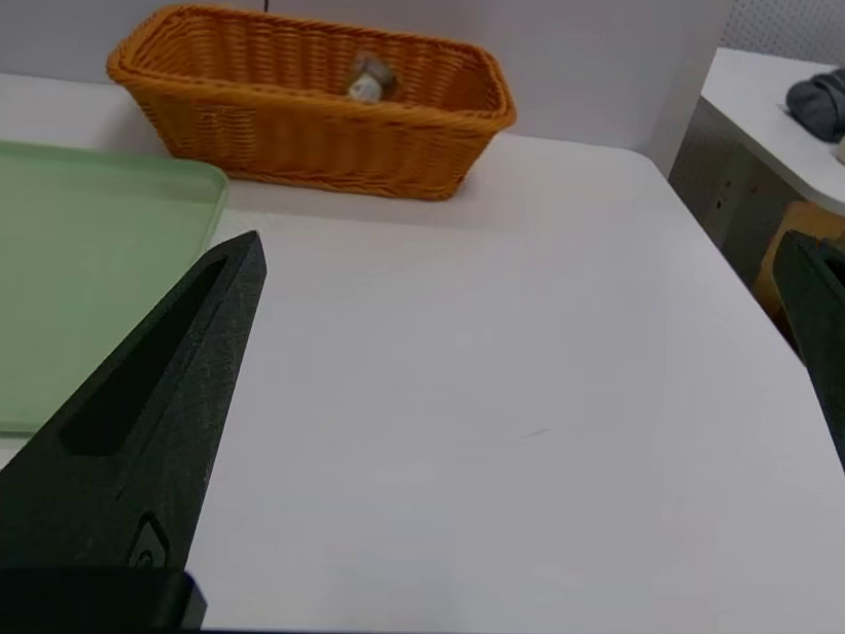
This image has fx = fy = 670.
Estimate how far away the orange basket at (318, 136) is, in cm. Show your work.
True size ≈ 26.1 cm
Edge pixels: (109, 74), (496, 131)
Size in the image = √((496 − 109)² + (131 − 74)²) = 391 px
Distance = focal length × true size / size in the image = 670 × 26.1 / 391 = 44.7 cm
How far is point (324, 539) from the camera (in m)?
0.28
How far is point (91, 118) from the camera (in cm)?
56.0
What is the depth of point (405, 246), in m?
0.48
